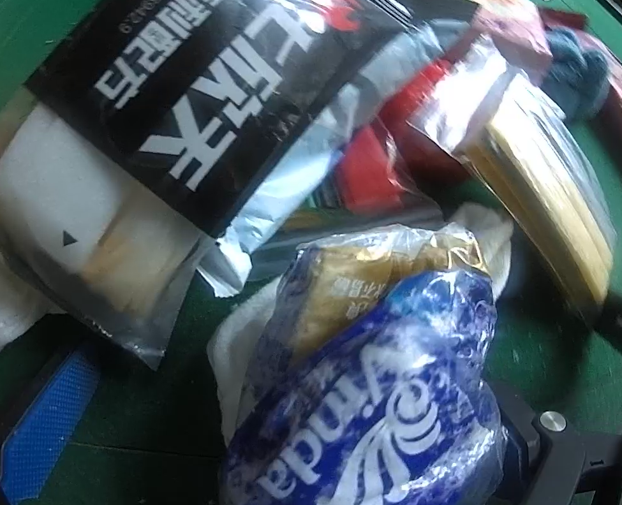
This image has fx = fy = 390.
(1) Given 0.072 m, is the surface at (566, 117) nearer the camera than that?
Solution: no
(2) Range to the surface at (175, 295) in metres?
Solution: Roughly 0.087 m.
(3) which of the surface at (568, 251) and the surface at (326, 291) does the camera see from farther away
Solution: The surface at (568, 251), by depth.
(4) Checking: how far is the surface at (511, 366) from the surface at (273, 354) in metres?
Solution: Close to 0.093 m.
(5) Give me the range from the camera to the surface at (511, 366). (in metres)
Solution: It's 0.123 m away.
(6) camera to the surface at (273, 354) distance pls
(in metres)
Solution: Roughly 0.078 m.
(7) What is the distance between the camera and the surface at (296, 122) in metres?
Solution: Approximately 0.084 m.
